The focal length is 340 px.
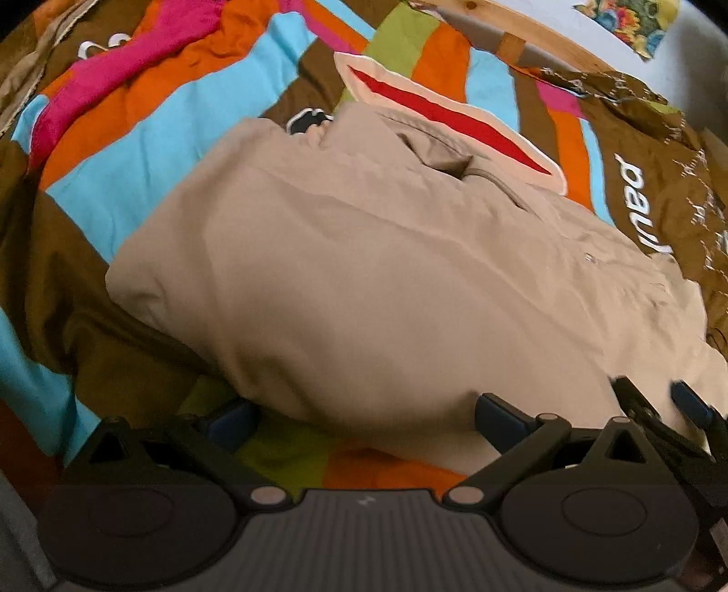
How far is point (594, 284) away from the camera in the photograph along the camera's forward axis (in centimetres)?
23.4

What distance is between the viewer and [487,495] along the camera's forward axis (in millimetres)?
60

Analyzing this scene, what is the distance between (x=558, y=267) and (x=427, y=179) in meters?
0.122

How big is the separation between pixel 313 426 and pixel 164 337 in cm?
8.0

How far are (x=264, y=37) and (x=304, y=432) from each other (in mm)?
372

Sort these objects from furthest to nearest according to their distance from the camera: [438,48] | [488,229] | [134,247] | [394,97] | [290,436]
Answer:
1. [438,48]
2. [394,97]
3. [488,229]
4. [290,436]
5. [134,247]

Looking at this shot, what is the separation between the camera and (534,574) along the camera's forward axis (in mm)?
36

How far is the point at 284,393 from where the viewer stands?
141 mm

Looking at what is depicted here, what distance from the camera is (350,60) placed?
1.101 ft

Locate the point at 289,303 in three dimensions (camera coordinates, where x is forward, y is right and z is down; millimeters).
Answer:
(147, -34, -6)

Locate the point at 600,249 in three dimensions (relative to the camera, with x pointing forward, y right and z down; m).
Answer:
(0.257, 0.218, -0.063)

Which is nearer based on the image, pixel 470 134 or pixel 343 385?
pixel 343 385

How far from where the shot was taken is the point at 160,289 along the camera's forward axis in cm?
12.5

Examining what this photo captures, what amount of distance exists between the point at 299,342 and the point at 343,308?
0.083 ft

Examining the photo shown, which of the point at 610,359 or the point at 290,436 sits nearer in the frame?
the point at 290,436

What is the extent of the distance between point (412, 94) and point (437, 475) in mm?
434

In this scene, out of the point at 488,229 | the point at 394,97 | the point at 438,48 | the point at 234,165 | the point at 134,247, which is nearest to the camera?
the point at 134,247

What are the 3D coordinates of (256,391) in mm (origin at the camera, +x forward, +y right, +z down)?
(138, -47, 32)

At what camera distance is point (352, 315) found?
151mm

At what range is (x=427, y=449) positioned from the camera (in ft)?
0.490

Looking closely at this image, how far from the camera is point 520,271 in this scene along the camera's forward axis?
0.738 feet

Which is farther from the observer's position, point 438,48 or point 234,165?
point 438,48

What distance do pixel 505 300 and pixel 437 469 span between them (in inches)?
4.00
